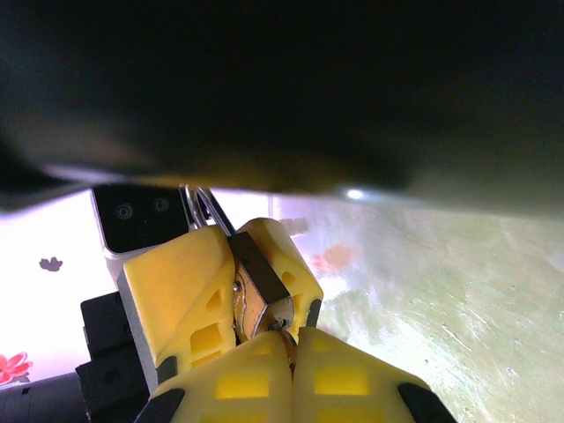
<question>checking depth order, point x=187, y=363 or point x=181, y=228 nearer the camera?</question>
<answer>point x=187, y=363</answer>
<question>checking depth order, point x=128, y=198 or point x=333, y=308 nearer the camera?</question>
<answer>point x=128, y=198</answer>
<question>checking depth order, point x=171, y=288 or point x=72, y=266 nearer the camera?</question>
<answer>point x=171, y=288</answer>
